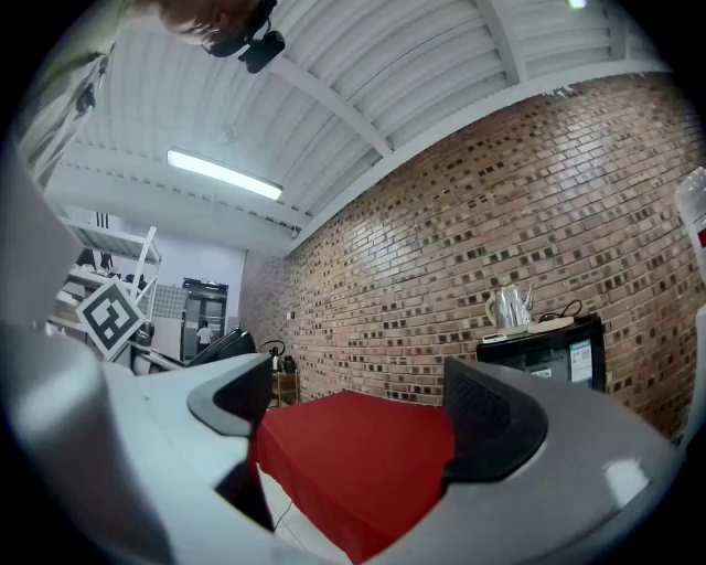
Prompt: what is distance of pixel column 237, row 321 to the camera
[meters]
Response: Approx. 5.2 metres.

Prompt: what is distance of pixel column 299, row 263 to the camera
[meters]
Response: Approx. 2.3 metres.

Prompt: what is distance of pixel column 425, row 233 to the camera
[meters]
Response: Approx. 1.0 metres.

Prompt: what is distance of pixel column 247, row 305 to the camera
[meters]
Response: Approx. 4.5 metres.

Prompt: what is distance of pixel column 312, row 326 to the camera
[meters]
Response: Approx. 1.8 metres.

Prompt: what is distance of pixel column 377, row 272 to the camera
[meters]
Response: Approx. 1.3 metres.

